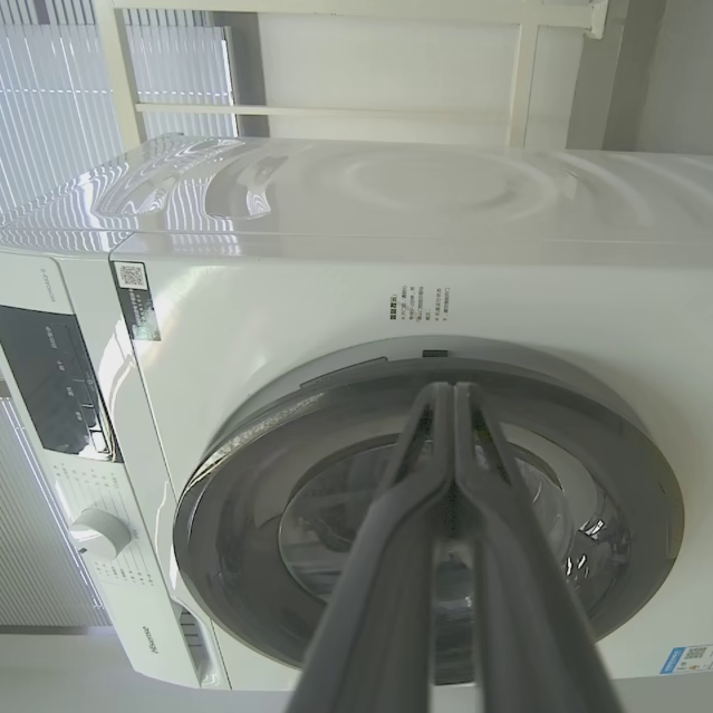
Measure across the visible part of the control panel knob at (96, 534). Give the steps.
Real span ≈ 5.2 cm
Opposite edges: (73, 523), (122, 547)
Span in the image = √((122 - 73)² + (547 - 523)²) = 55 px
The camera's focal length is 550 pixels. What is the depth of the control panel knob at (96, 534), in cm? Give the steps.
Depth = focal length · real span / span in the image = 550 · 5.2 / 55 = 52.0 cm
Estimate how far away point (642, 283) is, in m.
0.431
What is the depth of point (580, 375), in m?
0.456
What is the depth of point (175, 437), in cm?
48.2
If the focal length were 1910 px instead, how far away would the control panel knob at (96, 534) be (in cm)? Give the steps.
Depth = focal length · real span / span in the image = 1910 · 5.2 / 55 = 180.6 cm
